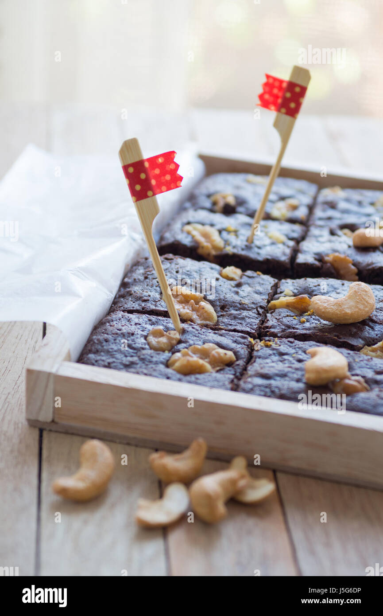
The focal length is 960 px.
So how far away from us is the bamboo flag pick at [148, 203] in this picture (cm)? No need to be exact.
38

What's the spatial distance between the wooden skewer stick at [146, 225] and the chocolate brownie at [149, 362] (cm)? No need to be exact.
6

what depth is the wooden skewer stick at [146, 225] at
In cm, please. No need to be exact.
39

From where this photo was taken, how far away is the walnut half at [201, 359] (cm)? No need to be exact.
38

